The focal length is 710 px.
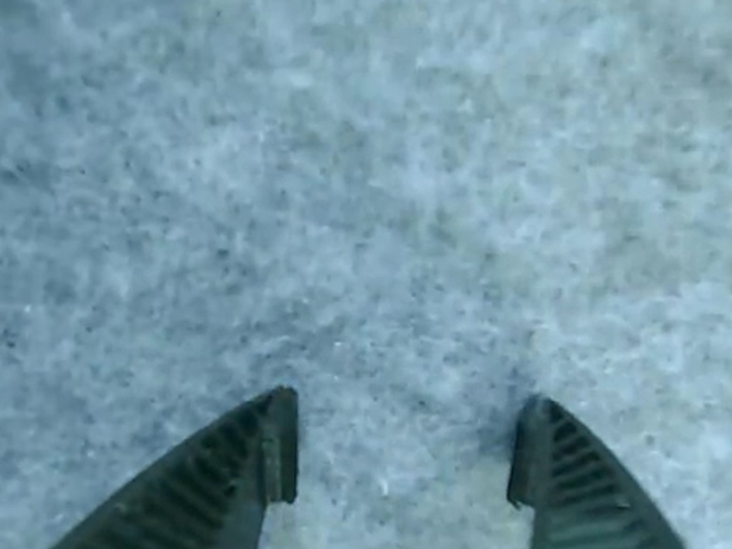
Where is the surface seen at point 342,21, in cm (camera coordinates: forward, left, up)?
(11.2, 0.4, 4.0)

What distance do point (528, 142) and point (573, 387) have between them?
0.042 meters

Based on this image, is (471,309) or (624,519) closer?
(624,519)

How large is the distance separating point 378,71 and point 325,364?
48 mm

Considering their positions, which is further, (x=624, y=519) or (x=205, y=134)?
(x=205, y=134)

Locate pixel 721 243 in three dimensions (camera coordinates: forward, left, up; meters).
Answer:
(0.118, -0.058, 0.005)

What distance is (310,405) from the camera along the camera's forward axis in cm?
11.9

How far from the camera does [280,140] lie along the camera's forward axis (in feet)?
0.372

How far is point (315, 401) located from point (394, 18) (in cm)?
6.3

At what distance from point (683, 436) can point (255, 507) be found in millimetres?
73

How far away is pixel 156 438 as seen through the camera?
11.8 centimetres

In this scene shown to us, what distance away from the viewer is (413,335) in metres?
0.118

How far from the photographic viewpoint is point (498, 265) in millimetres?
117

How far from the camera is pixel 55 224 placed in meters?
0.113

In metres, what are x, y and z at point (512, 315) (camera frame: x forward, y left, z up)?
(0.118, -0.024, -0.007)

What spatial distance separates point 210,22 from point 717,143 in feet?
0.271

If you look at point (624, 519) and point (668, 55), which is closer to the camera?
point (624, 519)

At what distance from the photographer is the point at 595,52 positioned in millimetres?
113

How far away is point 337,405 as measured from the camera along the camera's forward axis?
11.9 centimetres

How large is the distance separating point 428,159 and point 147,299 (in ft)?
0.168

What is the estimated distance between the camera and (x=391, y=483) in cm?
12.1
